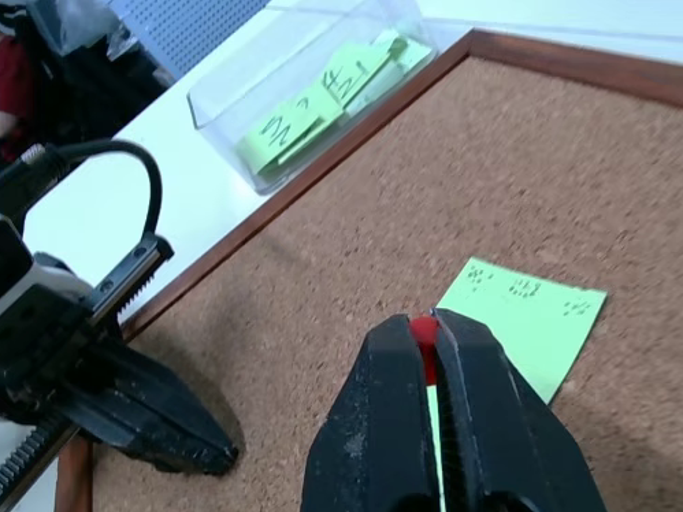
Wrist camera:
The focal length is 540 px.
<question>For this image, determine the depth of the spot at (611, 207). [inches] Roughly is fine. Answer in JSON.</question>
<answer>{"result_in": 6}</answer>
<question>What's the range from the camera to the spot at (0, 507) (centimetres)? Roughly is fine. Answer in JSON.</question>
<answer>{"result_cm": 19}</answer>
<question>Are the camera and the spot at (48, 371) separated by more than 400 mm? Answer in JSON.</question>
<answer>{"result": false}</answer>
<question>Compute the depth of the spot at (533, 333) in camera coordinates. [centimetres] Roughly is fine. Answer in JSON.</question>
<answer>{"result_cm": 15}</answer>
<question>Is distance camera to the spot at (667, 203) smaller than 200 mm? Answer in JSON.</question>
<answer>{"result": true}</answer>
